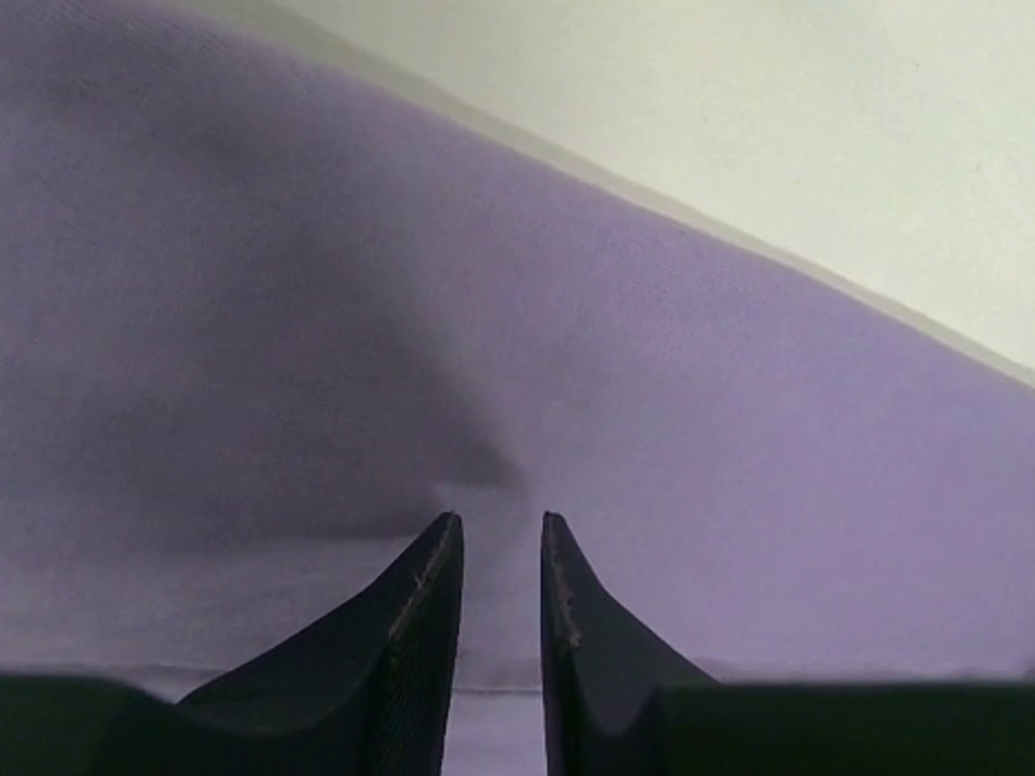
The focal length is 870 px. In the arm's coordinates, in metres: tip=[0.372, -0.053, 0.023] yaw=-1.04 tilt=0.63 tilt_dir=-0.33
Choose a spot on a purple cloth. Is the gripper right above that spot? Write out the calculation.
Purple cloth: at (192, 315)
Spot straight below the gripper: (471, 500)
Error right in the image ≈ -0.041 m
Error up in the image ≈ 0.043 m
Image right, in the arm's axes = (cos(yaw), sin(yaw)) = (cos(-1.04), sin(-1.04)) = (0.506, -0.862)
Image up, in the arm's axes = (-sin(yaw), cos(yaw)) = (0.862, 0.506)
Move = error right · image right + error up · image up = -0.041 · (0.506, -0.862) + 0.043 · (0.862, 0.506) = (0.016, 0.057) m
New position = tip + move = (0.372, -0.053) + (0.016, 0.057) = (0.388, 0.004) m
Distance to move = √(0.016² + 0.057²) = 0.059 m
Lined up (within 0.02 m)? 0.059 ≥ 0.02, so no
